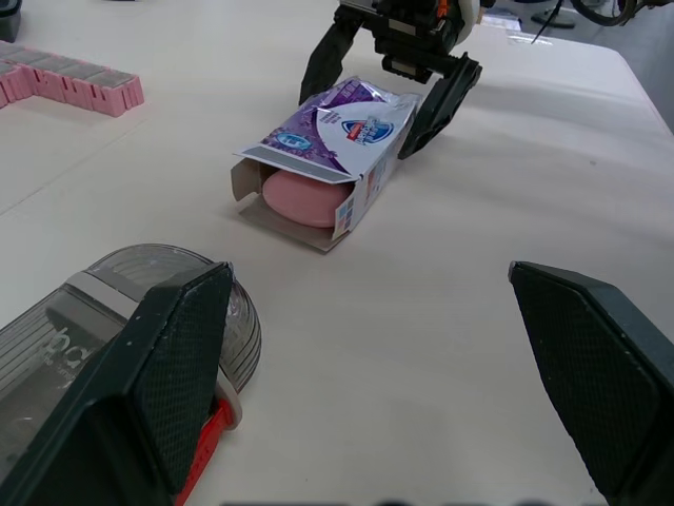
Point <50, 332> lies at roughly 118 millimeters from the camera.
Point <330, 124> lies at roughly 226 millimeters from the camera.
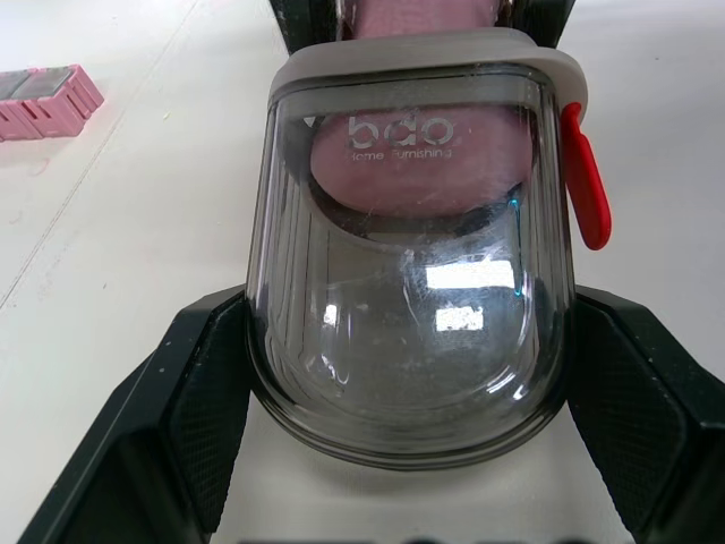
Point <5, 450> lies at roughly 117 millimeters from the camera.
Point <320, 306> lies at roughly 86 millimeters from the camera.
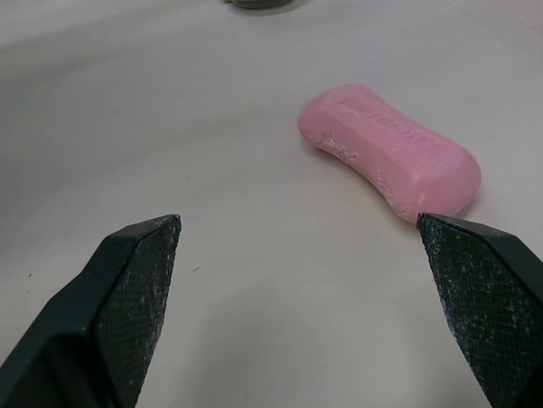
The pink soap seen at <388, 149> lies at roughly 153 millimeters from the camera.
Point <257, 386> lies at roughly 106 millimeters from the camera.
